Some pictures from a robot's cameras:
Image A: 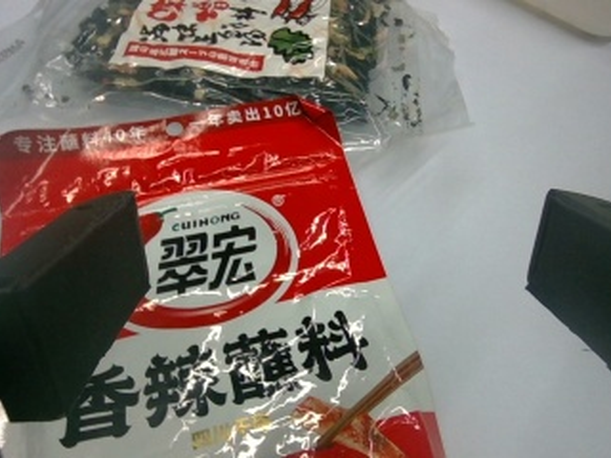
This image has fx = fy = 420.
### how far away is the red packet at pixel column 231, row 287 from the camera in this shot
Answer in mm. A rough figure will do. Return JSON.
{"answer_mm": 176}

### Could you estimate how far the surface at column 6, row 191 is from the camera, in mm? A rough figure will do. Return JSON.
{"answer_mm": 176}

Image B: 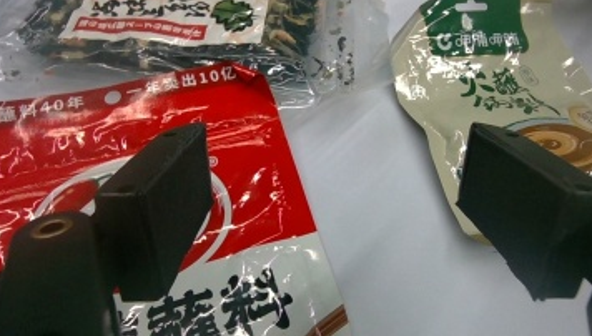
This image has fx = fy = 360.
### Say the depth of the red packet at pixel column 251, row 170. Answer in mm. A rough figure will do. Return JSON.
{"answer_mm": 180}

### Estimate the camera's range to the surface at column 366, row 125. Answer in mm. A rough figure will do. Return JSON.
{"answer_mm": 210}

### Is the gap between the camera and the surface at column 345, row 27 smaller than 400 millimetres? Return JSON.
{"answer": true}

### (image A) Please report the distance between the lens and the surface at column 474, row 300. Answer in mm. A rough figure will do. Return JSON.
{"answer_mm": 184}

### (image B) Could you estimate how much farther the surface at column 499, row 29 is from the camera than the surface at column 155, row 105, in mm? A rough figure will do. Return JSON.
{"answer_mm": 53}

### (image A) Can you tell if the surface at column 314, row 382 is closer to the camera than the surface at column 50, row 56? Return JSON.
{"answer": true}

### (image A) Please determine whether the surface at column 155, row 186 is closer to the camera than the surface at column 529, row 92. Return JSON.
{"answer": true}

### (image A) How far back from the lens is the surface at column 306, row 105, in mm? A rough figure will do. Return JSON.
{"answer_mm": 205}

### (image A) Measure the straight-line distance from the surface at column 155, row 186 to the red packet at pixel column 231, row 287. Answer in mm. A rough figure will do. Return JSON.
{"answer_mm": 59}

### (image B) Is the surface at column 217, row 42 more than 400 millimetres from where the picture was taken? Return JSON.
{"answer": false}

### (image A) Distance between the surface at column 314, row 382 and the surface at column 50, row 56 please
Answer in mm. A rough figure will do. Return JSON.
{"answer_mm": 227}

